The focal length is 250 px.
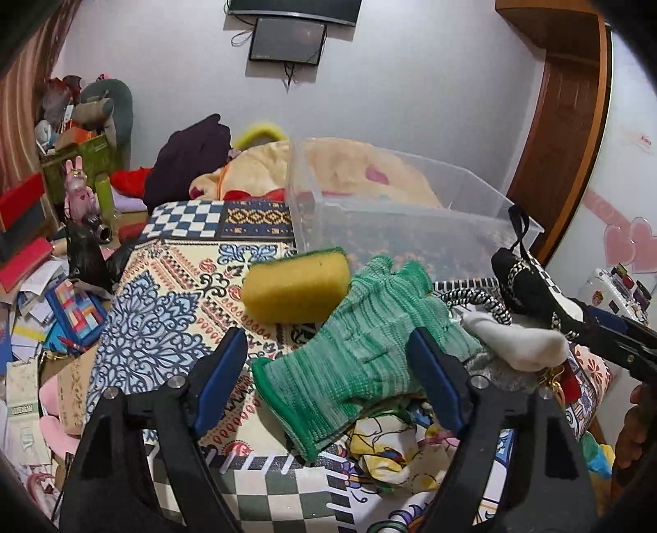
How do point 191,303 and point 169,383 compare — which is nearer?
point 169,383

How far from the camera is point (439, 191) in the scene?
32.6 cm

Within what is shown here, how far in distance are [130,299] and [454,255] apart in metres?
0.26

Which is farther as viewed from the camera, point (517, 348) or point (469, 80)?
point (469, 80)

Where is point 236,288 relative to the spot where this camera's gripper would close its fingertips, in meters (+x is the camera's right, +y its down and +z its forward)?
(-0.068, -0.017, 0.046)

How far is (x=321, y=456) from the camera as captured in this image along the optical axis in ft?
0.33

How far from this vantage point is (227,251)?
8.10 inches

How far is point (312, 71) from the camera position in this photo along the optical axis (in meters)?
1.16

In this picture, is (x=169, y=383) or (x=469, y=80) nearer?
(x=169, y=383)

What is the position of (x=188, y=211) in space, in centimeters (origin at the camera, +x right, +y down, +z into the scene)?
(-15.4, -5.8, 24.0)

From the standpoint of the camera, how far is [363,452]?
0.298 ft

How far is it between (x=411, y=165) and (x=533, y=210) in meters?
2.13

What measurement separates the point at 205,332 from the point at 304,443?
0.09m

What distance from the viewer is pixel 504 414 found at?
52 mm

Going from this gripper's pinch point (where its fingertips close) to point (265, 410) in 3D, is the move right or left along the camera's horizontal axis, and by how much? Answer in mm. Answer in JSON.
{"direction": "left", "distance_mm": 34}

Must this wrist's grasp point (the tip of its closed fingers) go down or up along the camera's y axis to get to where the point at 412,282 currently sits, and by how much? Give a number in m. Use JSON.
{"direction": "up", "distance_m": 0.026}

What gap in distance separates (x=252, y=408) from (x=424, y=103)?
186.0 centimetres

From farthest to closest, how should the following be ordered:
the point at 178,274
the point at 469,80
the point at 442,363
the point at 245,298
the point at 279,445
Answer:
1. the point at 469,80
2. the point at 178,274
3. the point at 245,298
4. the point at 279,445
5. the point at 442,363

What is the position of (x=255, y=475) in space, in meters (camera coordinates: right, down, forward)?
(-0.036, 0.102, 0.086)

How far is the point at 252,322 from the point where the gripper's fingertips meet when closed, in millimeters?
57

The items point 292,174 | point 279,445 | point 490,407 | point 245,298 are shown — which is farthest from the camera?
point 292,174

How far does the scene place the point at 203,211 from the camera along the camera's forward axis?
24.5 cm

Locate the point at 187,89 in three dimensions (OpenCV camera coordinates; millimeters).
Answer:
(-836, -1032, 1046)

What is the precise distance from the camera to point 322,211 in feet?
0.44

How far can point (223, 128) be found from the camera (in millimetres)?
790

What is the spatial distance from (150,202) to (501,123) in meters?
2.42

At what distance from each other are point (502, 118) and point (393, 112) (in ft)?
3.50
